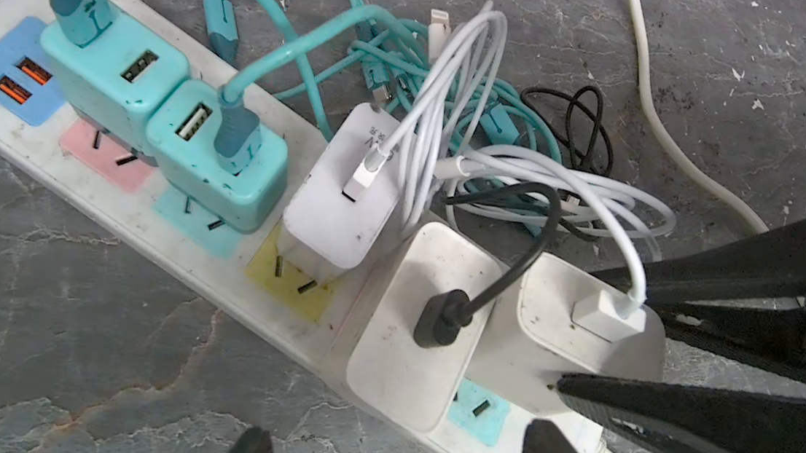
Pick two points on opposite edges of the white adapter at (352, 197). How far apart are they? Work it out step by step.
Real span ≈ 2.8 cm
Endpoints: (311, 169), (387, 221)
Apparent span = √((387 − 311)² + (221 − 169)²) = 92 px
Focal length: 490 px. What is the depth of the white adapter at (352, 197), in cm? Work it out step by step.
Distance = focal length × real span / apparent span = 490 × 2.8 / 92 = 14.9 cm
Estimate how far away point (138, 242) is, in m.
0.183
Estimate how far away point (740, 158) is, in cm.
32.6
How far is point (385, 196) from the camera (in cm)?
15.4
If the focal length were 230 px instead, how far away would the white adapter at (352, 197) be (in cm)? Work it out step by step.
Distance = focal length × real span / apparent span = 230 × 2.8 / 92 = 7.0 cm
